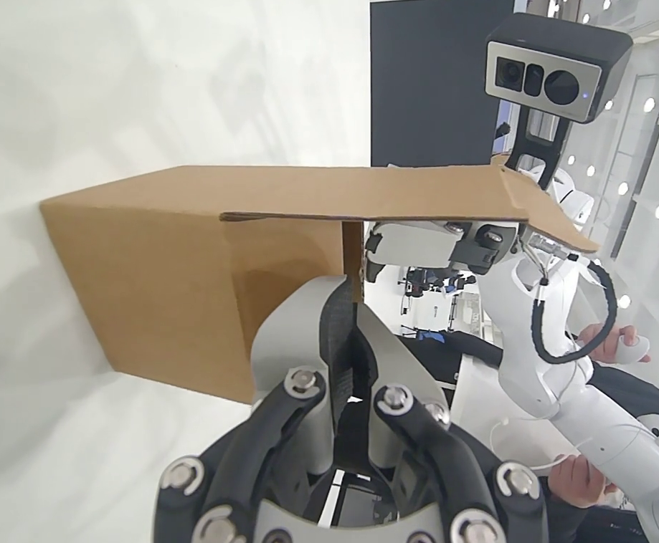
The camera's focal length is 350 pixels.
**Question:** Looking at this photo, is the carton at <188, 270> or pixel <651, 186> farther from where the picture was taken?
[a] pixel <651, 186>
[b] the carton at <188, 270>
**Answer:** [a]

